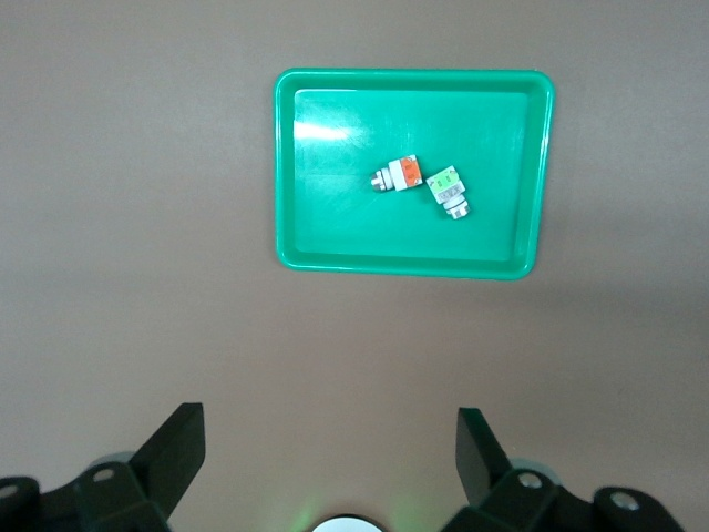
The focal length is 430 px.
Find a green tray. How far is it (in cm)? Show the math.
Pixel: (346, 122)
Edges: (276, 172), (543, 175)
Span in the image = sqrt((543 - 276)^2 + (175 - 172)^2) = 267 px
True span: about 33.5 cm
Depth = focal length * true span / span in the image = 430 * 33.5 / 267 = 54.0 cm
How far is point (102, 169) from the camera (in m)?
0.59
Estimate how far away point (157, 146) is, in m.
0.58
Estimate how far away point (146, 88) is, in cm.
56.2
